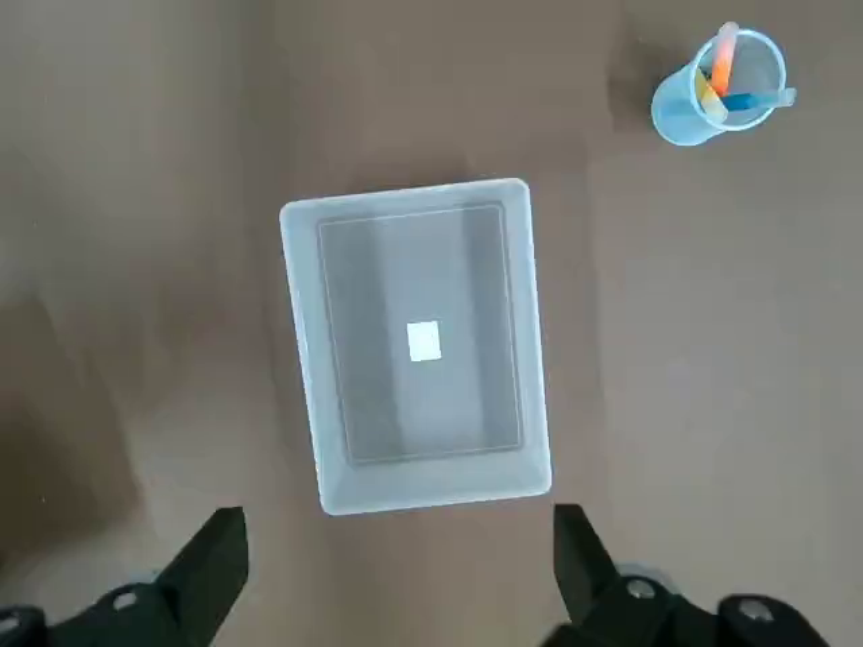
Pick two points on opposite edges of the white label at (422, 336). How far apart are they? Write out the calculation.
Real size ≈ 4.5 cm
Opposite edges: (421, 323), (426, 360)
Size in the image = √((426 - 421)² + (360 - 323)²) = 37 px
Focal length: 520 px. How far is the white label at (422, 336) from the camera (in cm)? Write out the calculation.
Distance from the camera = focal length · real size / size in the image = 520 · 4.5 / 37 = 63.2 cm
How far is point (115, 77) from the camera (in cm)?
57.7
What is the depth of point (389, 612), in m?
0.667
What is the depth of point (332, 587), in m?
0.663
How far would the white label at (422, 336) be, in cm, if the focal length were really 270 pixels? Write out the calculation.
Distance from the camera = focal length · real size / size in the image = 270 · 4.5 / 37 = 32.8 cm
